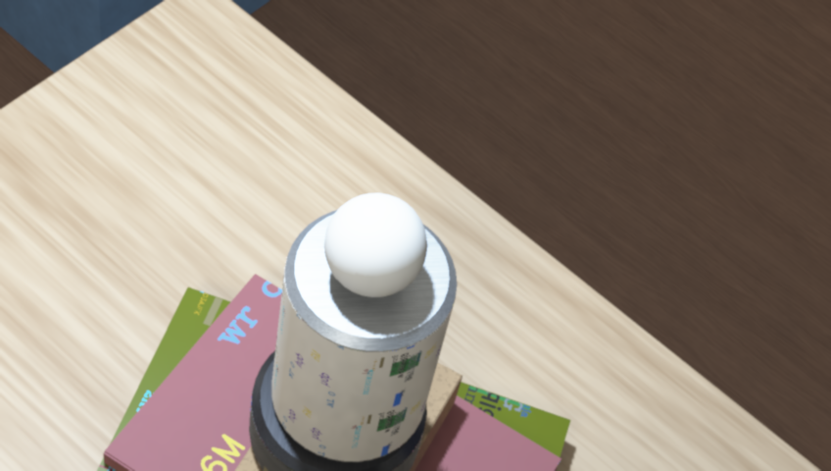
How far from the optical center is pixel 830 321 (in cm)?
211.2

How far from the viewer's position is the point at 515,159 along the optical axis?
2.198m

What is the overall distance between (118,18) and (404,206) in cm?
143.7

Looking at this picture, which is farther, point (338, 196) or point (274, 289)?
point (338, 196)

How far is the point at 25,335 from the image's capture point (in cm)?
88.4

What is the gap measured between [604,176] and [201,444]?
56.75 inches

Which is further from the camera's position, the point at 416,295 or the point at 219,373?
the point at 219,373

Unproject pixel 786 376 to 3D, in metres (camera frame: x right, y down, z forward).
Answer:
(0.474, 0.180, 2.055)

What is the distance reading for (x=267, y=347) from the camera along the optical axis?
33.77 inches

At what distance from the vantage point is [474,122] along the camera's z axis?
222.6 cm

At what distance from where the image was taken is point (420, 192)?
3.194ft

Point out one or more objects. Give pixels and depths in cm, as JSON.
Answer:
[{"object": "ball", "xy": [375, 245], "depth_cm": 64.3}]

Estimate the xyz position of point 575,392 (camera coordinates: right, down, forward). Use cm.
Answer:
(9.1, 8.9, 90.8)

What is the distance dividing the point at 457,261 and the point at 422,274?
26.4 cm

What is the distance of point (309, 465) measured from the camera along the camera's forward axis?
0.750 m

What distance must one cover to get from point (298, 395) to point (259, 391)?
0.056 m

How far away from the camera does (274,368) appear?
0.740 meters

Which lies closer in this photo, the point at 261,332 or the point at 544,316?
the point at 261,332
